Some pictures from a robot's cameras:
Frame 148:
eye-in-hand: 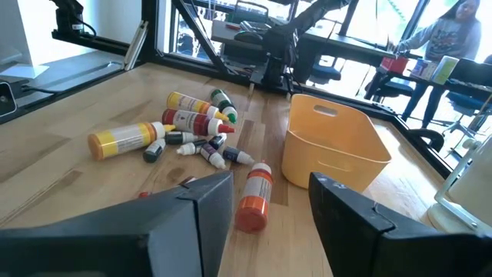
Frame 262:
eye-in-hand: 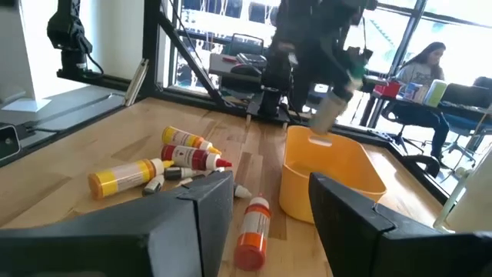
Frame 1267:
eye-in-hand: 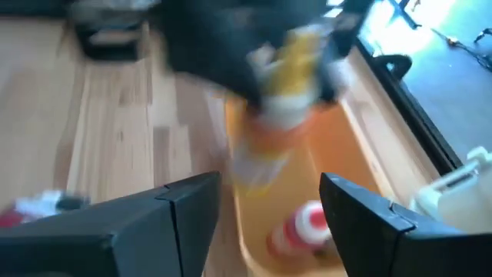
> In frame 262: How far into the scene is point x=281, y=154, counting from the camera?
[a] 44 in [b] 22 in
[b] 22 in
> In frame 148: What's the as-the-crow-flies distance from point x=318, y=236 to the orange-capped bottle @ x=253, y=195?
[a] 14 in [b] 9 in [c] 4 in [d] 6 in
[c] 4 in
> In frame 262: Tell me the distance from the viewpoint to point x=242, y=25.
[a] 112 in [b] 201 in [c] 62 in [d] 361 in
[a] 112 in
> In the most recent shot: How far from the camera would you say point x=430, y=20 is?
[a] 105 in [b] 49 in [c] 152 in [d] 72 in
[a] 105 in
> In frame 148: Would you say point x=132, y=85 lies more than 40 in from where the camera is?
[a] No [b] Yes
[a] No
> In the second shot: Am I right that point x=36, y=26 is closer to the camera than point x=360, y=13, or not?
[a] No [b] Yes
[a] No
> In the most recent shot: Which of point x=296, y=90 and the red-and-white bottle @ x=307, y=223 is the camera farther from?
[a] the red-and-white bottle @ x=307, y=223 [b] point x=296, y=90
[a] the red-and-white bottle @ x=307, y=223
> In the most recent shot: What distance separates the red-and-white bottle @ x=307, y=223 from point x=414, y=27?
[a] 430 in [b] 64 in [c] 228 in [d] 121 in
[d] 121 in
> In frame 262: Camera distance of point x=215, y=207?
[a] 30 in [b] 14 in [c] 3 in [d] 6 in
[c] 3 in
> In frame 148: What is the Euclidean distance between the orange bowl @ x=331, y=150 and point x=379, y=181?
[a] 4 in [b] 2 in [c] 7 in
[c] 7 in
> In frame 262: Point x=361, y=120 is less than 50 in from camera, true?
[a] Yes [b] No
[b] No
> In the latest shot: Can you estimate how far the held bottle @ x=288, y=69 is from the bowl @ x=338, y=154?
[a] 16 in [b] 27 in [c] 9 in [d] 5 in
[c] 9 in
